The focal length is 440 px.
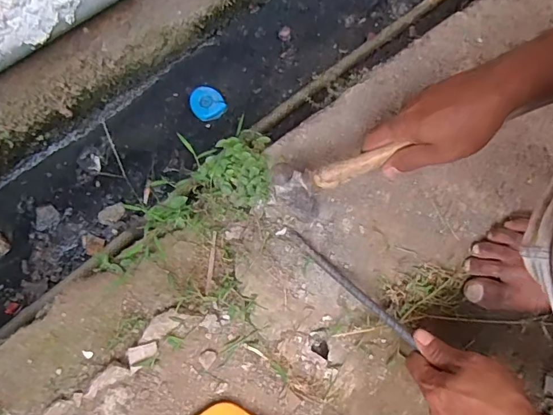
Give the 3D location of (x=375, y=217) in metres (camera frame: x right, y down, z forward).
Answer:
(0.120, 0.012, 0.543)

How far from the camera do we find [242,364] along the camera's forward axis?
51.0 centimetres

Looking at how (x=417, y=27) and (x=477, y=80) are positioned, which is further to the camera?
(x=417, y=27)

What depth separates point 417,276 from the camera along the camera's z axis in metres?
0.531

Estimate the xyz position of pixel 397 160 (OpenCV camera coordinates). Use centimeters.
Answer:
(12.1, -4.7, 44.3)

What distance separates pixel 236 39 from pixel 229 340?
1.616ft

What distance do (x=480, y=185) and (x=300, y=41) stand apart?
1.253ft

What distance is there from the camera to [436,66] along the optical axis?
0.588 meters

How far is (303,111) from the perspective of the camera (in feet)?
2.350

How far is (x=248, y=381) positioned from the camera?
507 millimetres

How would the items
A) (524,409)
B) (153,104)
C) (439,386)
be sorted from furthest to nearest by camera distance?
(153,104) → (439,386) → (524,409)

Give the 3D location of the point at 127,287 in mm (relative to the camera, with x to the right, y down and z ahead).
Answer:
(-180, 96, 527)

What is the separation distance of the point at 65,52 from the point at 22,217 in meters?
0.272

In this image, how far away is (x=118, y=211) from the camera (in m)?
0.668

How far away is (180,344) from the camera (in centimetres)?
50.1

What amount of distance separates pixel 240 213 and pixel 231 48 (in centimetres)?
33.6

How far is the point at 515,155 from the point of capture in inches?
22.33

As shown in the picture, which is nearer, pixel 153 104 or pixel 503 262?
pixel 503 262

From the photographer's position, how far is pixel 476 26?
1.985 feet

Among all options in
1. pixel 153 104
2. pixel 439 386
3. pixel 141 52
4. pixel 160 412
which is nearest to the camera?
pixel 439 386

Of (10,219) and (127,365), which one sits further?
(10,219)

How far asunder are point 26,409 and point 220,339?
0.761ft

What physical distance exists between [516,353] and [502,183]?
0.671ft
